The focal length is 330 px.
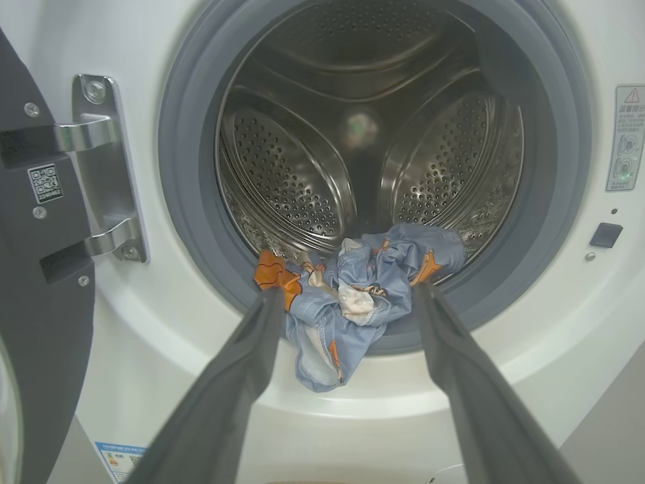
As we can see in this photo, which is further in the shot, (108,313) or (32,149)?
(108,313)

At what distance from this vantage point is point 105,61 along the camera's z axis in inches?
8.11

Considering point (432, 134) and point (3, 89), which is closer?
point (3, 89)

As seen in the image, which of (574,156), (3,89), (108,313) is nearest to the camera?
(3,89)

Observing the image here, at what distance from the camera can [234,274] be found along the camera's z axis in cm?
28.8

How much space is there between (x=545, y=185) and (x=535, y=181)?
1.2 centimetres

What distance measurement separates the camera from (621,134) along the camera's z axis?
204 millimetres

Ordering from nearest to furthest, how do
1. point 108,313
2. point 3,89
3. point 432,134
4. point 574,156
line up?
point 3,89, point 574,156, point 108,313, point 432,134

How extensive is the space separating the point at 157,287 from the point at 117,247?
0.055m

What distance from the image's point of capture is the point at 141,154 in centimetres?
23.5

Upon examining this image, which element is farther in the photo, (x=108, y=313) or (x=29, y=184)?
(x=108, y=313)

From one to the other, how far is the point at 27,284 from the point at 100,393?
210 mm

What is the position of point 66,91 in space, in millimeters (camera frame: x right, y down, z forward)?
(-160, -94, 211)

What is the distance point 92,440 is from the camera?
396 mm

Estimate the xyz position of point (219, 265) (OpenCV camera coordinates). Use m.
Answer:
(-0.084, 0.019, 0.281)

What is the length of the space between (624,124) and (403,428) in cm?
35.1

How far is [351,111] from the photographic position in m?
0.495

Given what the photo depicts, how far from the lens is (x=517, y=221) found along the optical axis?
0.271 metres

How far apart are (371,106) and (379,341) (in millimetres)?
349

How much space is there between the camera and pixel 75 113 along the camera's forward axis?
0.216 m

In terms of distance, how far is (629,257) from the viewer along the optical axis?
24.5 centimetres

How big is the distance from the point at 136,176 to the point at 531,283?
1.085 ft

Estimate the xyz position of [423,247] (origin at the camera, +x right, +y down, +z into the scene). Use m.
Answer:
(0.116, 0.006, 0.362)
